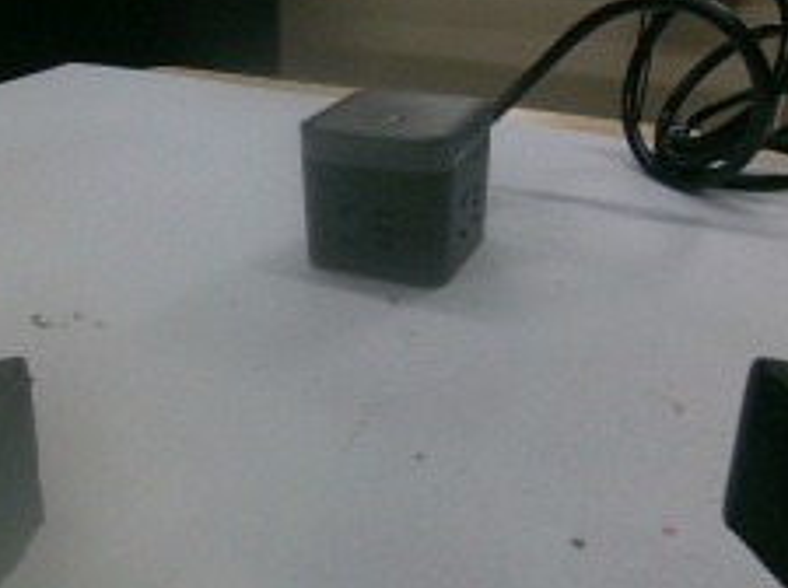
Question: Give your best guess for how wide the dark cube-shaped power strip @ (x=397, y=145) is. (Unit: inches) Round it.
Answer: Approximately 3 in

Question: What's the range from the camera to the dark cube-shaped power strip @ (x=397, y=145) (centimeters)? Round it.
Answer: Approximately 26 cm

